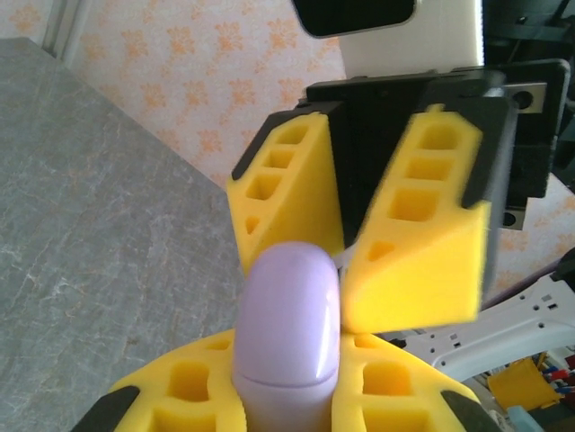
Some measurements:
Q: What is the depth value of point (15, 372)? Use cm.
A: 31.9 cm.
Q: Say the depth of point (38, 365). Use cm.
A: 33.2 cm.
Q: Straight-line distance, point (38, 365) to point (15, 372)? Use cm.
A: 1.7 cm.
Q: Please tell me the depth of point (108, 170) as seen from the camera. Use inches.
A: 21.4 in.
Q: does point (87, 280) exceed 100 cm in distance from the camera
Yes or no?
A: No.
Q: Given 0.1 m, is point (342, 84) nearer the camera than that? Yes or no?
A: No.
